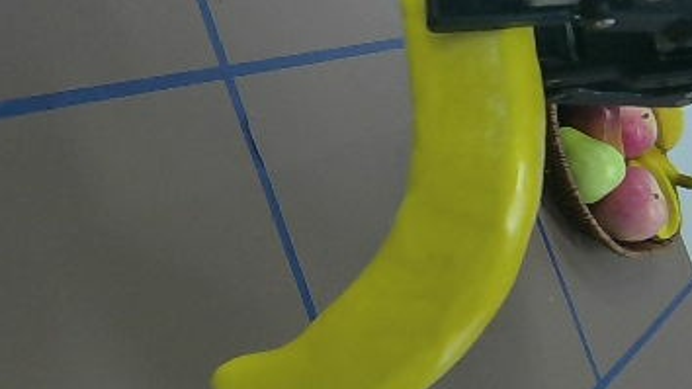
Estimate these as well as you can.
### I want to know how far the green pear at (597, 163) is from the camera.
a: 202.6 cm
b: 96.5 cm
b: 96.5 cm

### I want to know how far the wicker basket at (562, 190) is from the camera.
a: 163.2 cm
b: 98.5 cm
b: 98.5 cm

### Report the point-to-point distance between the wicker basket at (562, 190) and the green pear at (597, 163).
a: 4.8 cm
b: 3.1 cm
a: 4.8 cm

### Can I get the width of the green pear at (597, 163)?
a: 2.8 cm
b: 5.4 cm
b: 5.4 cm

